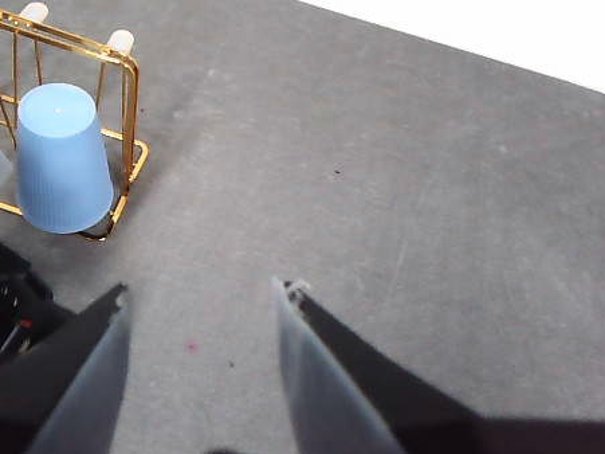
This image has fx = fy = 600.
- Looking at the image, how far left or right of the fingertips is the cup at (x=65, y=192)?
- Best guess: 11.5 cm to the left.
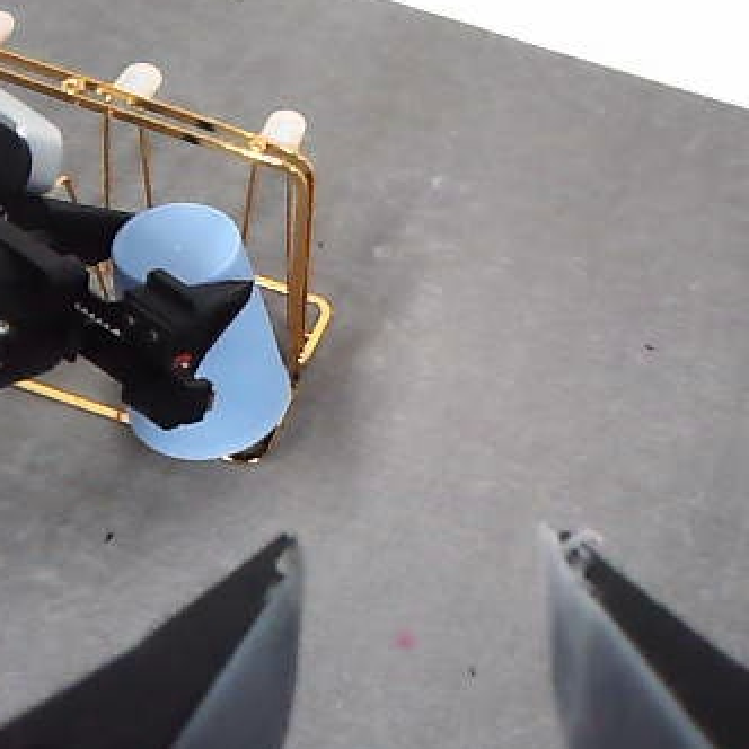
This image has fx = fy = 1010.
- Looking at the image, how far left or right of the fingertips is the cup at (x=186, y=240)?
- Best guess: 11.0 cm to the left.
